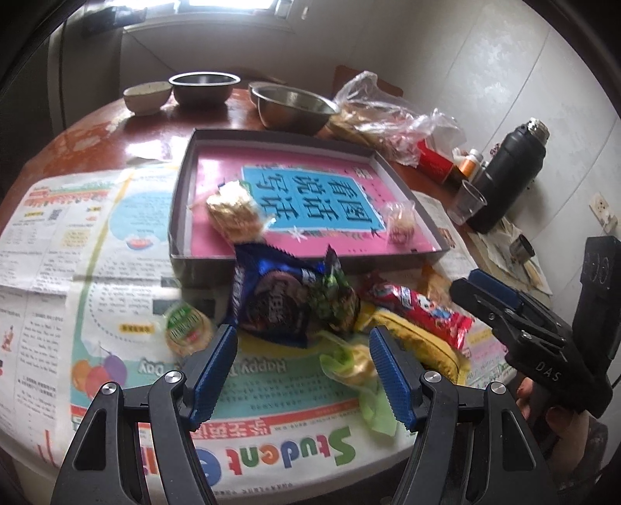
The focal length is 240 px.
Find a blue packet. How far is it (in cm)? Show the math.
Location: (268, 304)
Edges: (232, 286), (307, 300)
Apparent size = sqrt((307 - 232)^2 + (300 - 286)^2) = 76 px
Actual size ≈ 5.2 cm
Distance = focal length * actual size / apparent size = 240 * 5.2 / 76 = 16.4 cm
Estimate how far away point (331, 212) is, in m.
0.28
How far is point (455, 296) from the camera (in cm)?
14.6
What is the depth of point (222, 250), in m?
0.20
